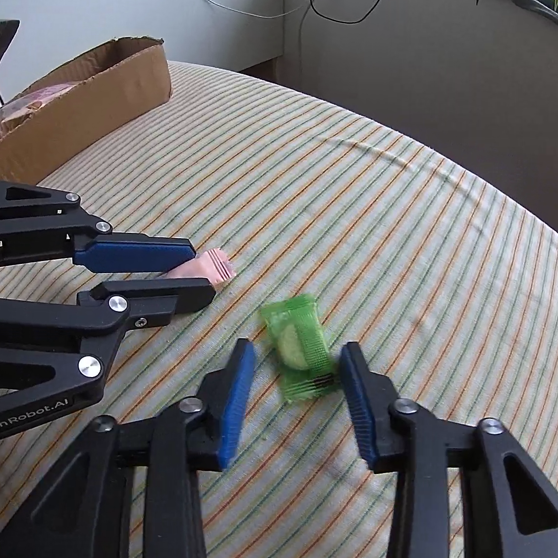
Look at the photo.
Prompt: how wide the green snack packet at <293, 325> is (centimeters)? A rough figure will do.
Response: 2 cm

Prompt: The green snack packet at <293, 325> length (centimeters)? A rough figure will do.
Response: It comes to about 4 cm.

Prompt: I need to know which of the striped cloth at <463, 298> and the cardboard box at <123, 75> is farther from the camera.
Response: That would be the cardboard box.

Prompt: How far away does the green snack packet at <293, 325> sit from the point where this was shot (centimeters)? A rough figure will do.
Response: 13 cm from the camera.

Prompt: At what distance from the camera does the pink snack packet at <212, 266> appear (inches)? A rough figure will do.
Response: 6 in or so.

